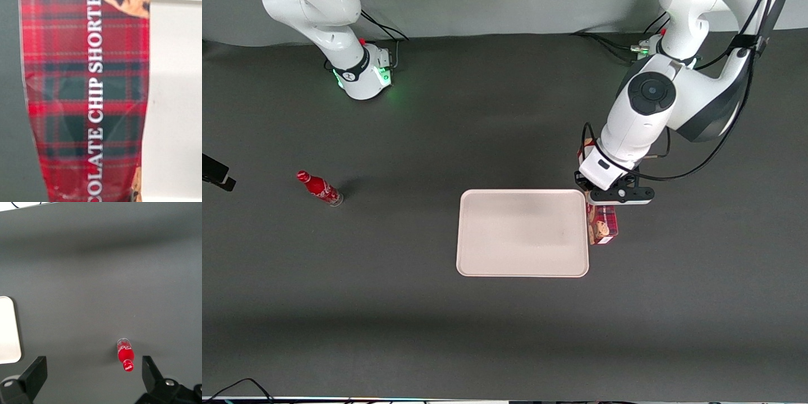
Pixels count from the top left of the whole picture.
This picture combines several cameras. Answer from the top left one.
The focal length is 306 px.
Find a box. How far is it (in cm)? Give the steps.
Pixel: (87, 82)
Edge pixels: (26, 100), (147, 100)
Apparent size = 147 - 26 = 121 px
Real size: about 3.1 cm
Depth = focal length * real size / apparent size = 306 * 3.1 / 121 = 7.8 cm
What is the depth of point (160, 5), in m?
0.39
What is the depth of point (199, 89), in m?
0.40
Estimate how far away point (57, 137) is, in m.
0.08
